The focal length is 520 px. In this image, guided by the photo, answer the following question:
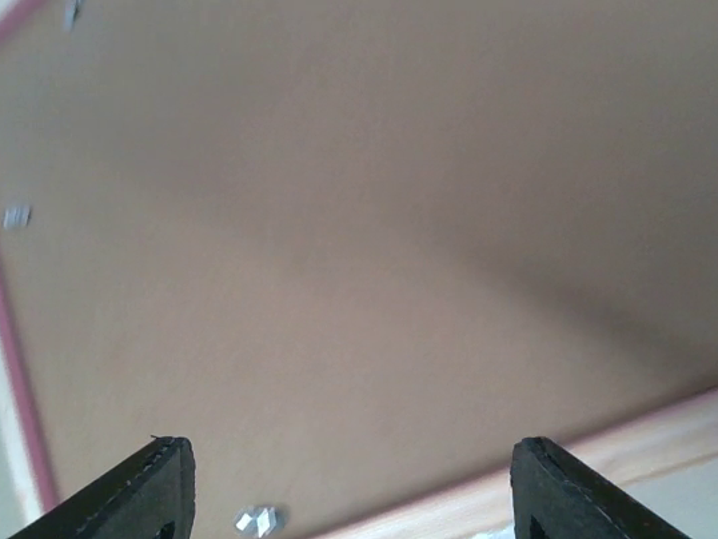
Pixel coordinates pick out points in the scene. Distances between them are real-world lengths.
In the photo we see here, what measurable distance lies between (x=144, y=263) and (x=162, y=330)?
0.034 meters

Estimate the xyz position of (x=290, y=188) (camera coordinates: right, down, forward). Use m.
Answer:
(-0.028, -0.033, 0.216)

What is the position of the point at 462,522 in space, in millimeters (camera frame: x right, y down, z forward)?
(36, 88, 179)

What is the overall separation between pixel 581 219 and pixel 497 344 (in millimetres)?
50

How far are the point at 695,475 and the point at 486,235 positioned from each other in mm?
97

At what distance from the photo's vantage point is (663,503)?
0.514 feet

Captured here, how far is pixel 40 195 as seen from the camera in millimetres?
281

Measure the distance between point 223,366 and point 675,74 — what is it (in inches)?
7.71

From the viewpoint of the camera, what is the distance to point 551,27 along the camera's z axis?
0.182 metres

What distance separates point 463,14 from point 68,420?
0.260m

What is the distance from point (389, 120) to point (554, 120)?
6.0 centimetres

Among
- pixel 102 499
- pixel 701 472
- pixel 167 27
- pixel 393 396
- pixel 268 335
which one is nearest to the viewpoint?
pixel 102 499

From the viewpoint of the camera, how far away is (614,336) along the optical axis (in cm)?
16.6

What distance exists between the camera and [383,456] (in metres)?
0.191

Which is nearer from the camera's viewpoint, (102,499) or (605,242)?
(102,499)

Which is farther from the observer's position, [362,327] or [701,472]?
[362,327]

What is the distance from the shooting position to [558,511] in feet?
0.255

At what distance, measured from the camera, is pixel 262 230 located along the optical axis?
219 mm

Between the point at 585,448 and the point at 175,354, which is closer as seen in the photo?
the point at 585,448

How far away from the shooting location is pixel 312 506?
0.201 metres

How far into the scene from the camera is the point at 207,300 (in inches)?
8.92

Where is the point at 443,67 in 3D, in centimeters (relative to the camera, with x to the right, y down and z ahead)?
(3.1, -7.5, 19.6)

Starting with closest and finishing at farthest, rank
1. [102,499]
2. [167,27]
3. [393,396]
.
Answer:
[102,499] < [393,396] < [167,27]
